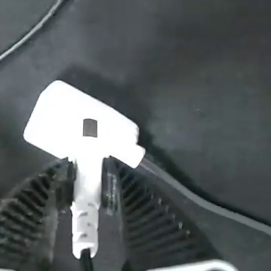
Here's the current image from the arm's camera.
For the spot at 26,159 and the black table @ 235,53, which is farther from the camera? -> the spot at 26,159
For the spot at 155,113 and the white two-prong plug @ 85,168, which is farther from the camera? -> the spot at 155,113
For the spot at 174,124 and the spot at 55,18, which is farther from the camera? -> the spot at 174,124
For the spot at 22,54 and the spot at 22,205, which is farther from the camera? -> the spot at 22,54
What's the depth of the white outlet block @ 77,126 in this frame, in m? -> approx. 0.154 m
What's the range from the camera to the spot at 80,15, in m? -> approx. 0.149 m
